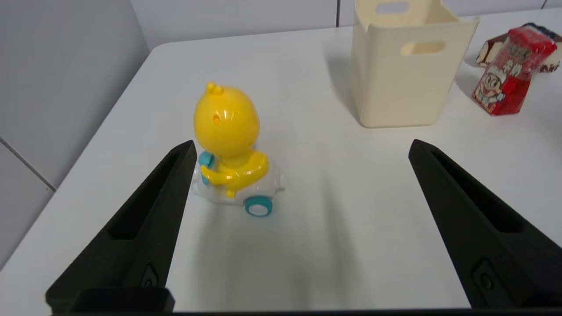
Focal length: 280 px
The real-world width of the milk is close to 0.046 m.
